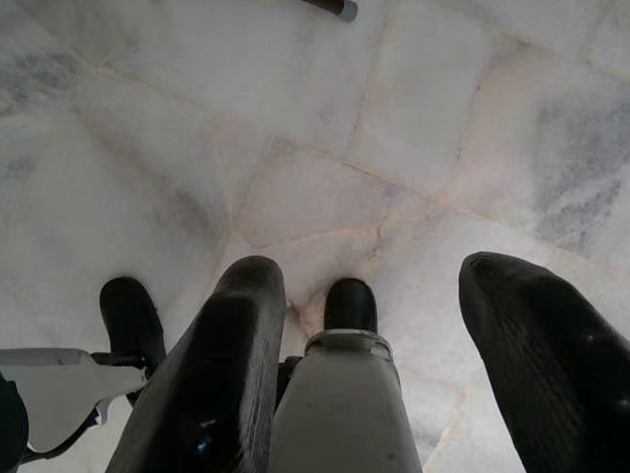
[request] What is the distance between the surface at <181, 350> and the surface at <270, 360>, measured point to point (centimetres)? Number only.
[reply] 1.9
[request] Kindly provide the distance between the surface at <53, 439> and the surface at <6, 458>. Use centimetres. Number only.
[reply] 6.5
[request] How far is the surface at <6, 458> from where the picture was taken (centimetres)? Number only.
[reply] 31.9
